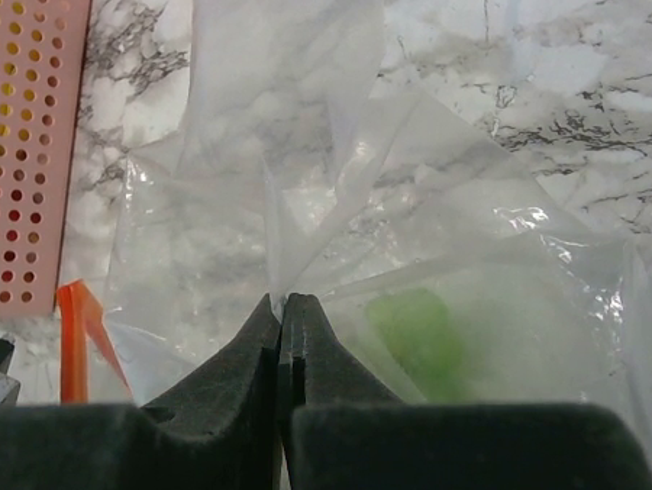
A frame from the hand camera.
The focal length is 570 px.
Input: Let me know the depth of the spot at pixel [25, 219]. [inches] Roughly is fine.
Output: approximately 16 inches
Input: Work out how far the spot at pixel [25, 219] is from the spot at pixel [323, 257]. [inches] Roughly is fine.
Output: approximately 11 inches
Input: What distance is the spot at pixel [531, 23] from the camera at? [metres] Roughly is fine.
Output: approximately 0.21 metres
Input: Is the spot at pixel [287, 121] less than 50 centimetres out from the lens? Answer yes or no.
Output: yes
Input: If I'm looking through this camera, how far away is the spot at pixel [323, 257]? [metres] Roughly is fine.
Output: approximately 0.25 metres
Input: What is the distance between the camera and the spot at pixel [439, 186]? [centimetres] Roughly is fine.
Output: approximately 22 centimetres
